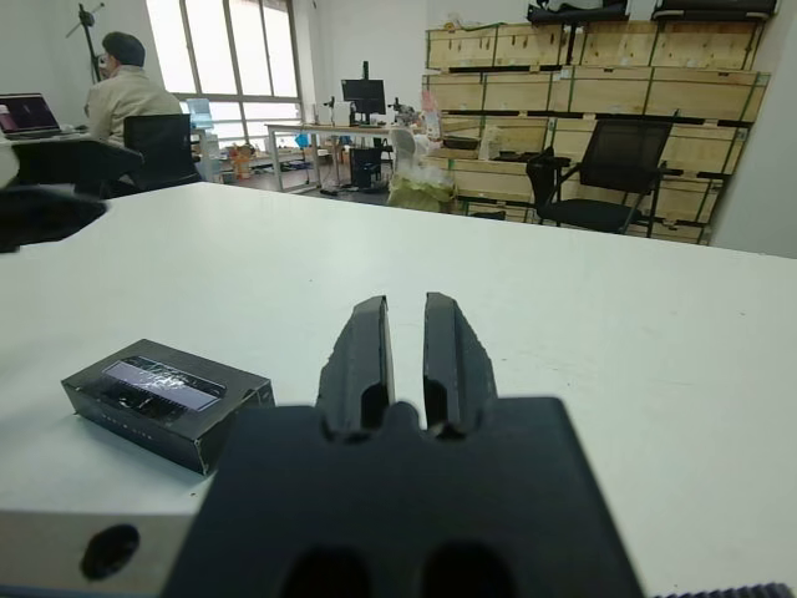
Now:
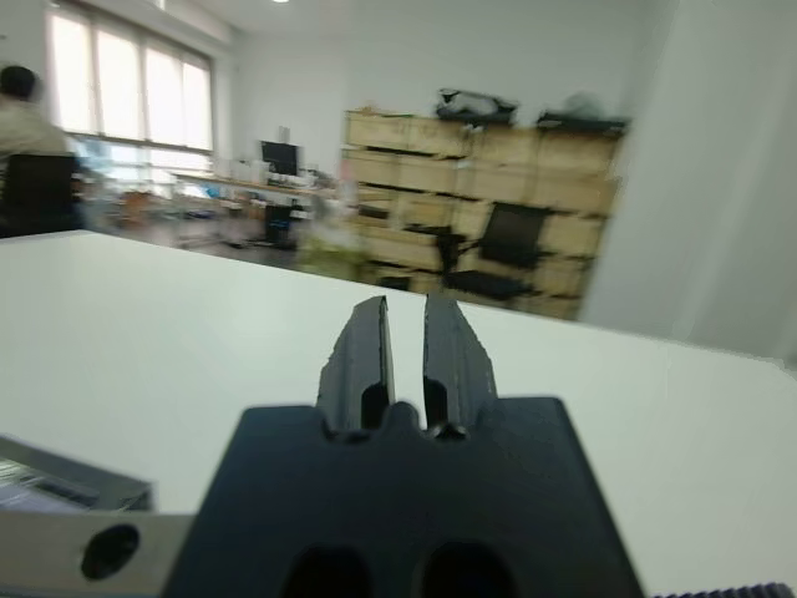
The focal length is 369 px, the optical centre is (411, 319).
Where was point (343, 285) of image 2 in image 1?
[428, 220]
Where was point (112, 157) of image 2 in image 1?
[211, 114]
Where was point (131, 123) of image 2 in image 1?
[225, 78]
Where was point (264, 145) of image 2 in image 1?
[345, 83]
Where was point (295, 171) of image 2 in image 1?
[376, 108]
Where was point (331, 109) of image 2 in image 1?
[411, 31]
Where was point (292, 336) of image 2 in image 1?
[380, 270]
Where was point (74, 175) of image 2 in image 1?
[182, 134]
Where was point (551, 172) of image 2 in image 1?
[672, 72]
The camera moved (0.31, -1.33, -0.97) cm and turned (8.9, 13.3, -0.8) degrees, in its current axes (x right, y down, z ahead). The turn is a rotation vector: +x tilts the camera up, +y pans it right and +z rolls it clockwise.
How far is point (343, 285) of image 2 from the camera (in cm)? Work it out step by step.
Same point in image 1: (428, 220)
Lens distortion: small
Without the rotation = (428, 220) rotated by (-8.9, -13.3, 0.8) degrees = (343, 278)
Shift in y = 278 − 285 = -7 px, too small to triangulate
Estimated depth ≈ 70.3 cm
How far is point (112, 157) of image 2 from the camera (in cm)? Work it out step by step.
Same point in image 1: (211, 114)
Lens distortion: small
Without the rotation = (211, 114) rotated by (-8.9, -13.3, 0.8) degrees = (107, 153)
Shift in x = 107 − 112 = -5 px, too small to triangulate
Estimated depth ≈ 418.3 cm
